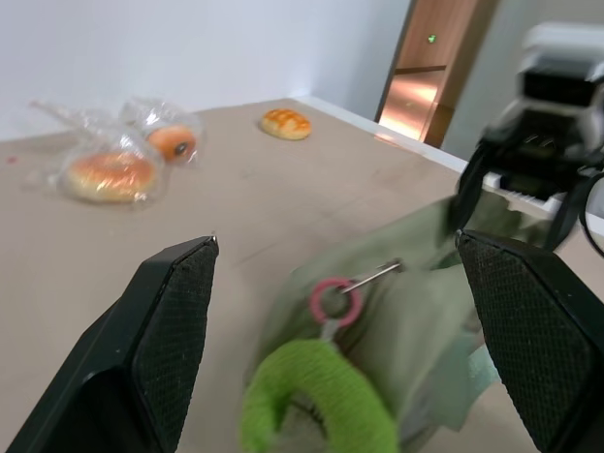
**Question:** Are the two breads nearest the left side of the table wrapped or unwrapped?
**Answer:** They are wrapped in clear plastic bags.

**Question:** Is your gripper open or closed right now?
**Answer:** It is open.

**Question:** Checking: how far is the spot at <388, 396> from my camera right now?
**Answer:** 15.6 cm

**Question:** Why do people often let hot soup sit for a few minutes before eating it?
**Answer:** They let it cool so that it doesn't burn their mouth.

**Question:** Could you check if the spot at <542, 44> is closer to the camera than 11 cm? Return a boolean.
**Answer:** false

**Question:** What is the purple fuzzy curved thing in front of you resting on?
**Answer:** The fuzzy curved thing is bright green, not purple, and it is resting on a greenish-grey cloth or bag.

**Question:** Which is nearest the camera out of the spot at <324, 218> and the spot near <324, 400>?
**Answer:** the spot near <324, 400>

